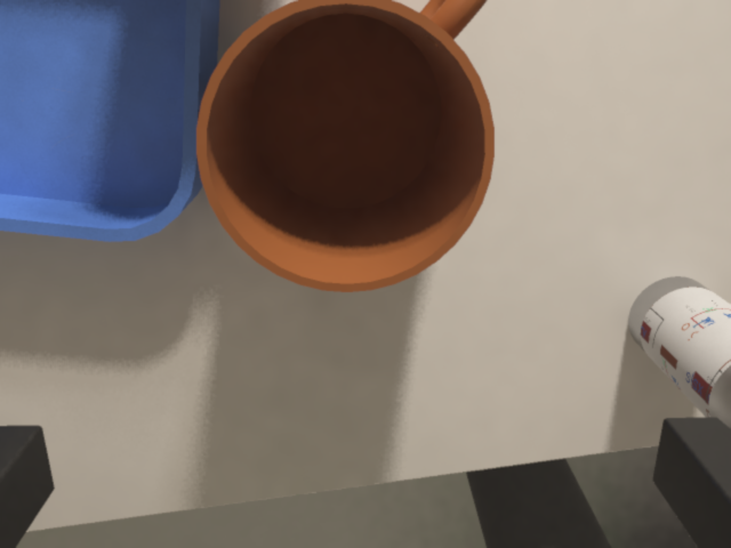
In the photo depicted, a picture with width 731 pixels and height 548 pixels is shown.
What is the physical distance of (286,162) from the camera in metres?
0.300

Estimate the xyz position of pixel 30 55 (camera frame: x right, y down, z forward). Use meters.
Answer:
(-0.144, -0.094, 0.282)

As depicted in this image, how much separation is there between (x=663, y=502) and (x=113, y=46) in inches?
47.47

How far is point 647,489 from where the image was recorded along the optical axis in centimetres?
115.8

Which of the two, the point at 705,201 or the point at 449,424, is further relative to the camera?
the point at 449,424

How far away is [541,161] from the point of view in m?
0.307

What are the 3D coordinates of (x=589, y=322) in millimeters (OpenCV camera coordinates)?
(115, 25, 337)

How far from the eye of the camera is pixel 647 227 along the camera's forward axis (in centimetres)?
32.0

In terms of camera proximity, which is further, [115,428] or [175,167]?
[115,428]

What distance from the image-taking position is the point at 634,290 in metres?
0.331

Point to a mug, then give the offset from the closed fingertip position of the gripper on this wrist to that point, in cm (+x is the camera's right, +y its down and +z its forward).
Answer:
(347, 140), offset (-0.6, -8.9, 19.5)

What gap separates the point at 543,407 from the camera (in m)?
0.353

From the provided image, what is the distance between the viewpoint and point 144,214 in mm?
295

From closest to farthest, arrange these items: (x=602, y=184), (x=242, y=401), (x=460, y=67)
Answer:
(x=460, y=67) < (x=602, y=184) < (x=242, y=401)

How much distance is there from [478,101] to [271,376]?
0.649ft

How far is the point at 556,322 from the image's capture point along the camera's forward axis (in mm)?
336

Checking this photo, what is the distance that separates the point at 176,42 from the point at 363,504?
1008 millimetres

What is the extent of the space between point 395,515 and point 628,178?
977 mm
